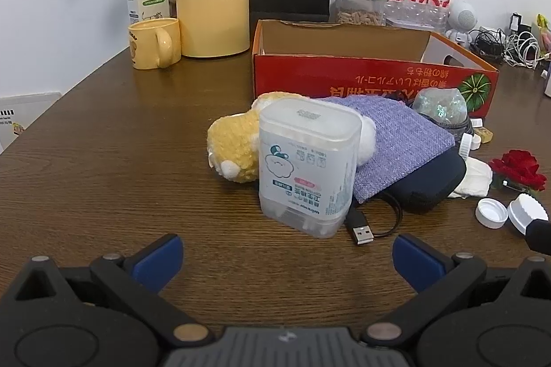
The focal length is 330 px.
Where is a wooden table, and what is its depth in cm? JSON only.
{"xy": [70, 169], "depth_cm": 28.8}
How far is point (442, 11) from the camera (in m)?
0.715
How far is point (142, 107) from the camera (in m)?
0.410
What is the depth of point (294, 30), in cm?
55.5
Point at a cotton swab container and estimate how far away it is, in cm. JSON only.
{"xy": [307, 165], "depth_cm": 20.4}
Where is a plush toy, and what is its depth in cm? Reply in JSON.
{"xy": [238, 147], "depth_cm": 24.9}
